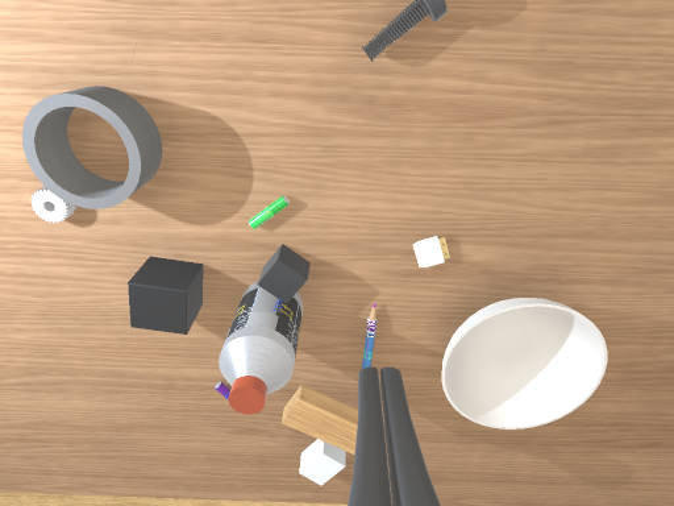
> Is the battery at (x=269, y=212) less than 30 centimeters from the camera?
No.
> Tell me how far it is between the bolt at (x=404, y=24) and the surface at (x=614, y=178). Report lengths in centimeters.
24.1 centimeters.
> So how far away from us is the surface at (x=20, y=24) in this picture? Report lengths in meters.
0.371 meters.
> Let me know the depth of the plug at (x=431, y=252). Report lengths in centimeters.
44.7 centimeters.
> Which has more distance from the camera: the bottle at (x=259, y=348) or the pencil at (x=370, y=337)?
The pencil.
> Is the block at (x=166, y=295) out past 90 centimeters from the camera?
No.
